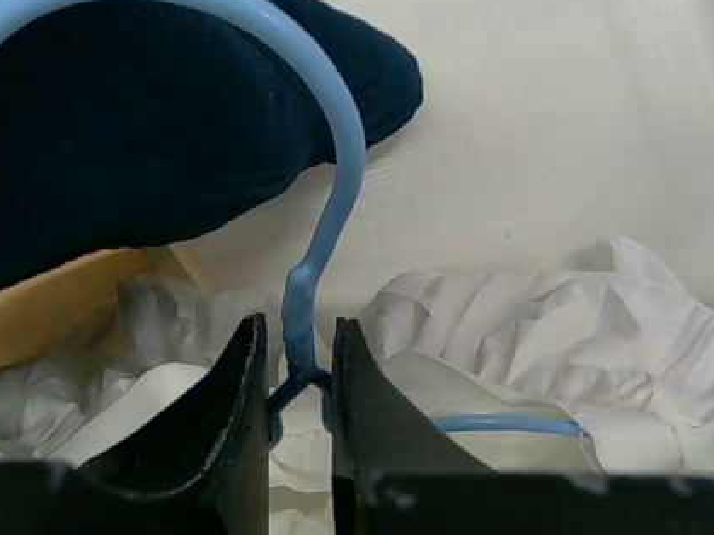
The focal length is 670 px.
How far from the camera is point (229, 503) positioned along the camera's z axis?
0.074 metres

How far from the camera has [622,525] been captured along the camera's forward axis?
3.2cm

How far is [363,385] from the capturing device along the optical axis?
10.2 cm

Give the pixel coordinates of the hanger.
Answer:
(302, 304)

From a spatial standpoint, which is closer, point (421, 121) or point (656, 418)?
point (656, 418)

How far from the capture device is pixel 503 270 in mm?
488

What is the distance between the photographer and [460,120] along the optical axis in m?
0.481

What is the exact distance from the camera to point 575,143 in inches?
19.14

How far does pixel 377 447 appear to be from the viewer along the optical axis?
79mm

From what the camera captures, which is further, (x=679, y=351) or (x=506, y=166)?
(x=506, y=166)

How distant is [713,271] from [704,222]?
0.121 ft

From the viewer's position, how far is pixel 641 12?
483mm

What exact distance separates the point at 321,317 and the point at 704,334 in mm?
296

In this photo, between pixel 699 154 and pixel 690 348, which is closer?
pixel 690 348

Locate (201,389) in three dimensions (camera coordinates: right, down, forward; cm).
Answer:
(-2.3, 1.8, 10.0)

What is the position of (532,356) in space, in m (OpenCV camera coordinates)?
(0.059, 0.030, 0.229)

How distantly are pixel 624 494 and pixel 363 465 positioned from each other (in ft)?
0.139

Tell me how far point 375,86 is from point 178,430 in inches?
9.79
